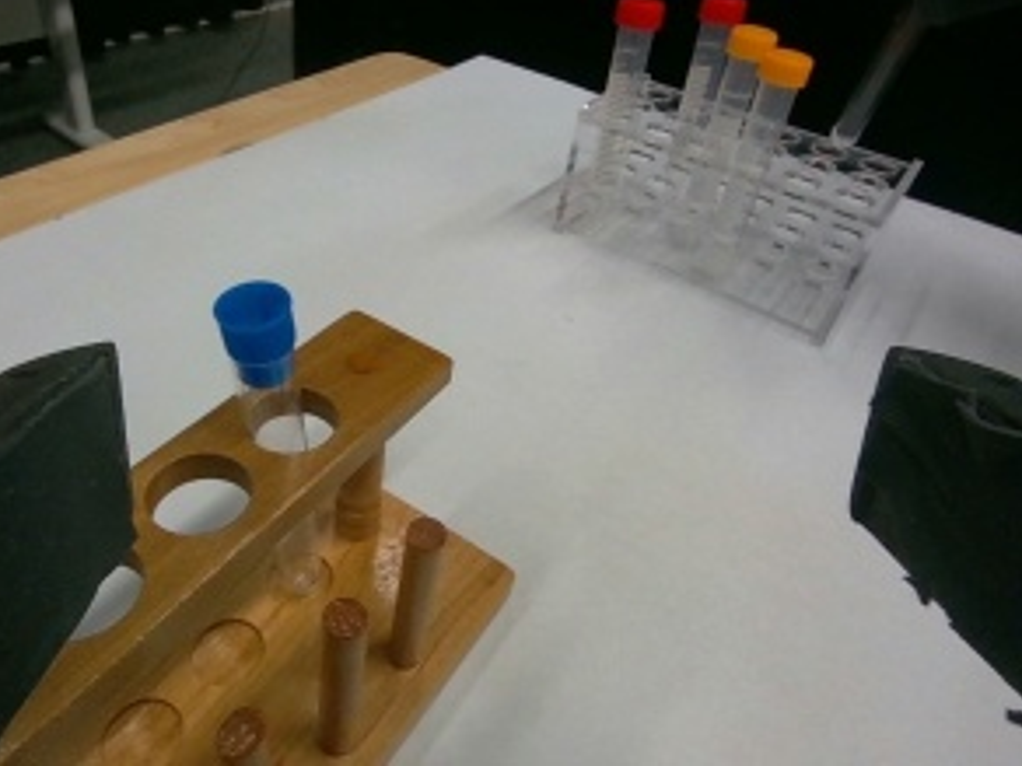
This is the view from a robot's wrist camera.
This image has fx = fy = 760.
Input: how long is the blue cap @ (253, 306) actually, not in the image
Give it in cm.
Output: 2.2 centimeters
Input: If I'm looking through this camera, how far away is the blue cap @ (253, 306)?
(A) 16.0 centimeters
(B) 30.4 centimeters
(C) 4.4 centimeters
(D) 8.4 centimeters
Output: A
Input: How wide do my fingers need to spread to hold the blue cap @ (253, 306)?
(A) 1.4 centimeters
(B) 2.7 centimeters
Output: A
